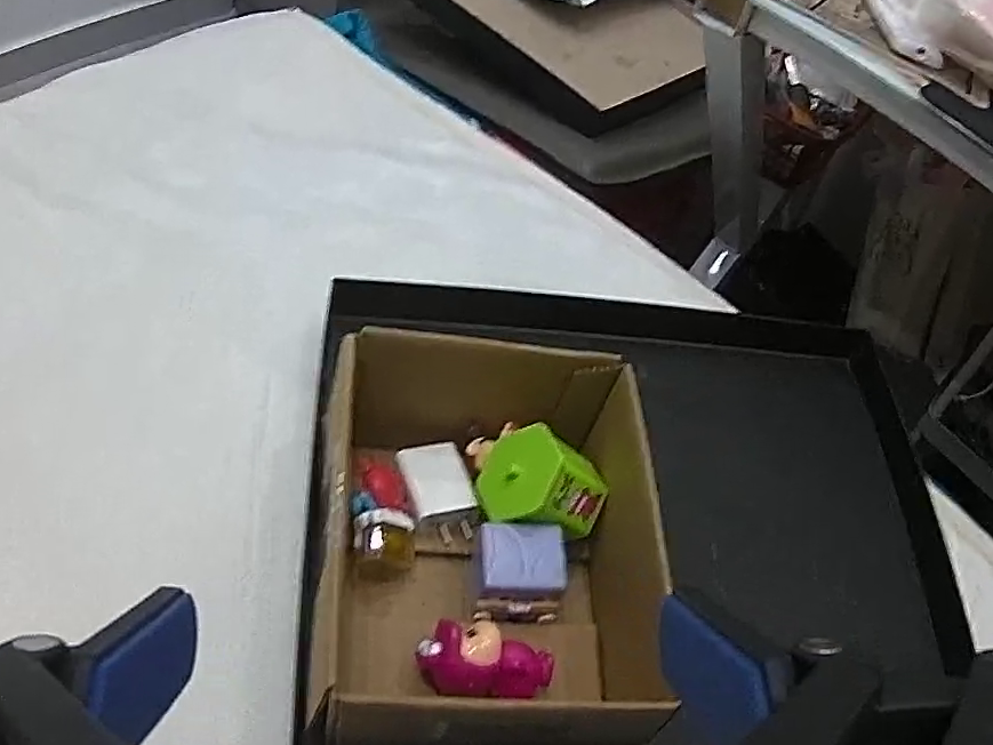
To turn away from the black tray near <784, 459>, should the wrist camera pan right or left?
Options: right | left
left

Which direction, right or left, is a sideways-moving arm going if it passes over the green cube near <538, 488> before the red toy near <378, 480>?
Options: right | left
left

